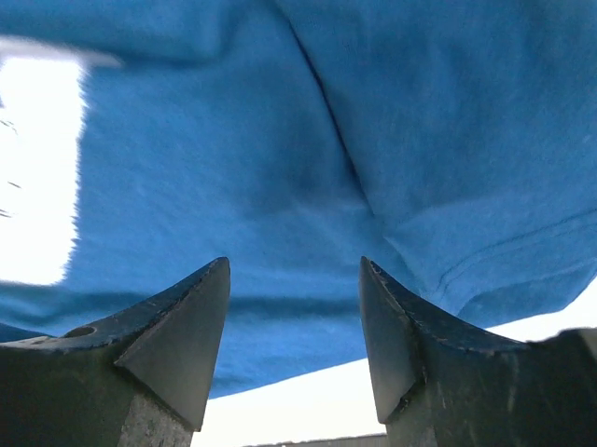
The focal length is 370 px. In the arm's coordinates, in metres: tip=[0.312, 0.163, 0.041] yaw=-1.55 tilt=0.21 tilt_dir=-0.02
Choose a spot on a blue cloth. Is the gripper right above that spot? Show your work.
Blue cloth: pixel (291, 139)
Where the gripper would land: (294, 220)
Offset right in the image ≈ 0.000 m
Offset up in the image ≈ 0.041 m
Image right, in the arm's axes = (cos(yaw), sin(yaw)) = (cos(-1.55), sin(-1.55)) = (0.021, -1.000)
Image up, in the arm's axes = (-sin(yaw), cos(yaw)) = (1.000, 0.021)
Move = offset right × image right + offset up × image up = 0.000 × (0.021, -1.000) + 0.041 × (1.000, 0.021) = (0.041, 0.001) m
New position = tip + move = (0.312, 0.163) + (0.041, 0.001) = (0.353, 0.164) m
Length of the move = √(0.041² + 0.001²) = 0.041 m
Lined up (within 0.02 m)? 0.041 ≥ 0.02, so no
